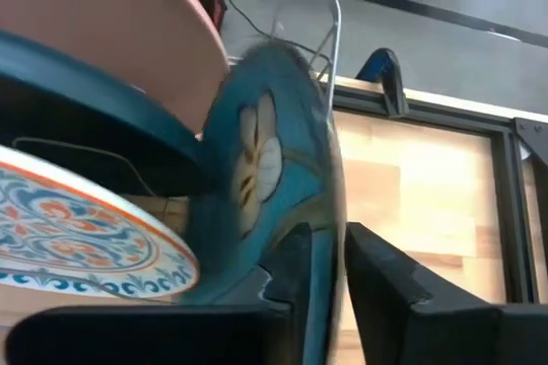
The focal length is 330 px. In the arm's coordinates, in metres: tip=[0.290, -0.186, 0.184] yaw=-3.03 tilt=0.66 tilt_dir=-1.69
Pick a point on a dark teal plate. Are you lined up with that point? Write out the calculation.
Dark teal plate: pixel (55, 100)
Going straight down, the gripper lands at: (281, 260)
Gap right in the image ≈ -0.103 m
Gap up in the image ≈ 0.049 m
Image right, in the arm's axes = (cos(yaw), sin(yaw)) = (cos(-3.03), sin(-3.03)) = (-0.994, -0.111)
Image up, in the arm's axes = (-sin(yaw), cos(yaw)) = (0.111, -0.994)
Move = gap right × image right + gap up × image up = -0.103 × (-0.994, -0.111) + 0.049 × (0.111, -0.994) = (0.108, -0.037) m
Target = tip + move = (0.290, -0.186) + (0.108, -0.037) = (0.398, -0.223) m
Distance to move = √(0.108² + (-0.037)²) = 0.114 m
Lined up (within 0.02 m)? 0.114 ≥ 0.02, so no
